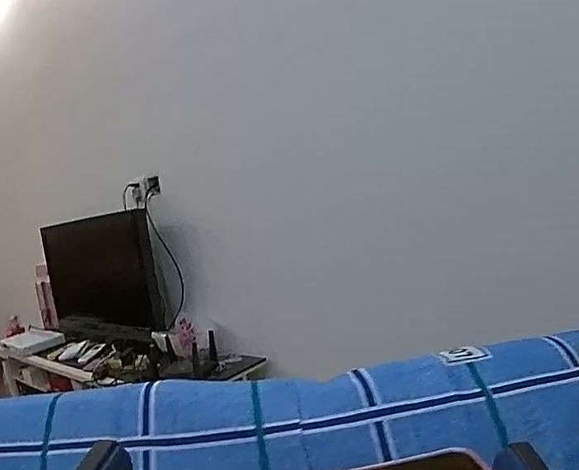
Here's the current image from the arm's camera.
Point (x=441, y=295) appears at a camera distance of 123.7 cm.
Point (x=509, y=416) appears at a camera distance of 29.3 cm.
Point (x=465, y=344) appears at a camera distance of 120.4 cm.
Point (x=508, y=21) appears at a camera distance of 103.8 cm.
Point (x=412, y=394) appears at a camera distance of 31.3 cm.
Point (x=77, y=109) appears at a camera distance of 214.4 cm.
